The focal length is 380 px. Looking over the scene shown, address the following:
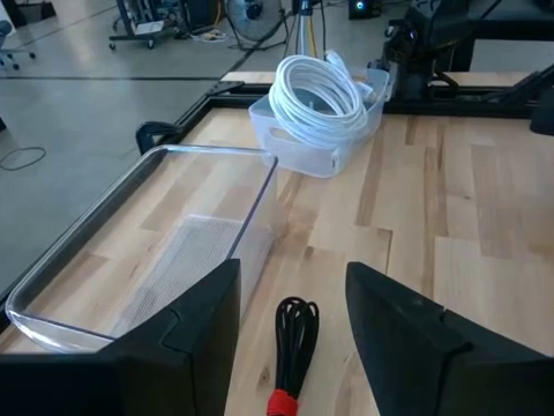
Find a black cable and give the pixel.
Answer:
(293, 335)

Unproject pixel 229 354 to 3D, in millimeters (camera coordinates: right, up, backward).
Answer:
(-12, -35, -90)

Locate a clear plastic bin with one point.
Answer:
(164, 266)

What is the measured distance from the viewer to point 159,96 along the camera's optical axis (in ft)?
9.439

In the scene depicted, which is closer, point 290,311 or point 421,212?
point 290,311

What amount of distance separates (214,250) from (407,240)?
214mm

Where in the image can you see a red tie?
(283,401)

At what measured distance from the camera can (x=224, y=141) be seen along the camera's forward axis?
2.014ft

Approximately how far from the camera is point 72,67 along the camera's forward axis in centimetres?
368.9

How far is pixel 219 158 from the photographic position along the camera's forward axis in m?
0.575

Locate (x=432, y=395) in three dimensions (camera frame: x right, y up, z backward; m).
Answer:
(0.026, -0.032, -0.064)

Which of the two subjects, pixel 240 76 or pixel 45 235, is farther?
pixel 45 235

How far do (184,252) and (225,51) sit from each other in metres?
3.436

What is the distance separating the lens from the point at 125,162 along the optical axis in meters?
2.204

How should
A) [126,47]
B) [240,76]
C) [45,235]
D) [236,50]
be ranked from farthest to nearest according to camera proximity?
[126,47] → [236,50] → [45,235] → [240,76]

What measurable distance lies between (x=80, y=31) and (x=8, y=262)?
4.041 metres

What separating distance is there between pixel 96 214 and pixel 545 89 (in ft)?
2.165

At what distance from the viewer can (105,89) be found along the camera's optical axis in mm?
3147

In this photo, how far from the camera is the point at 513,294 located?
0.345 metres

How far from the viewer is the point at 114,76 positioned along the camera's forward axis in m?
3.342
